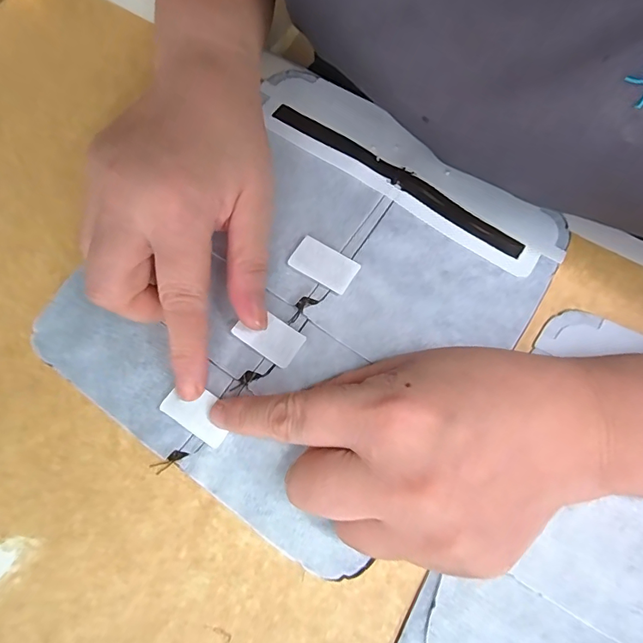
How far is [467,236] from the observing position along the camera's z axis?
0.233 metres

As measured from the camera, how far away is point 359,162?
242 millimetres

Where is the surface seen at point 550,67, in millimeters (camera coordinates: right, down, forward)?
(85, -94, 162)

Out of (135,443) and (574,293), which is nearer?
(135,443)

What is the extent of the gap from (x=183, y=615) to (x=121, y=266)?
0.477ft

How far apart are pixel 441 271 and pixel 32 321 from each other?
20.8 centimetres

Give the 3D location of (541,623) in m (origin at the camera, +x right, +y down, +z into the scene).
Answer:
(0.088, 0.120, 0.174)

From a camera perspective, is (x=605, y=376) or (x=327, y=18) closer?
(x=605, y=376)

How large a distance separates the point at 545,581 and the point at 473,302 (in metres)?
0.125

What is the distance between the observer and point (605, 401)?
6.23 inches

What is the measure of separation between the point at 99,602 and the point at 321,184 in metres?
0.220

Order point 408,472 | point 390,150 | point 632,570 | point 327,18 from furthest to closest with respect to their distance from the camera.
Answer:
point 390,150
point 327,18
point 632,570
point 408,472

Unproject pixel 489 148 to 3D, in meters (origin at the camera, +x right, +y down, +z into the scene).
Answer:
(0.073, -0.075, 0.191)

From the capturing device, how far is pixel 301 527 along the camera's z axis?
0.617 feet

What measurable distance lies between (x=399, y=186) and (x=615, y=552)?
194 mm

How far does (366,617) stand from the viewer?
7.04 inches

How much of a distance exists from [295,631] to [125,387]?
129 millimetres

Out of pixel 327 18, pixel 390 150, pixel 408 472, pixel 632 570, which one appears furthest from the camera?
pixel 390 150

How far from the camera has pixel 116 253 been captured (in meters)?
0.176

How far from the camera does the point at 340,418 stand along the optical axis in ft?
0.505

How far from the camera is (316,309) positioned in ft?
0.705

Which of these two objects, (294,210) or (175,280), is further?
(294,210)

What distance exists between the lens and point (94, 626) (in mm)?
178
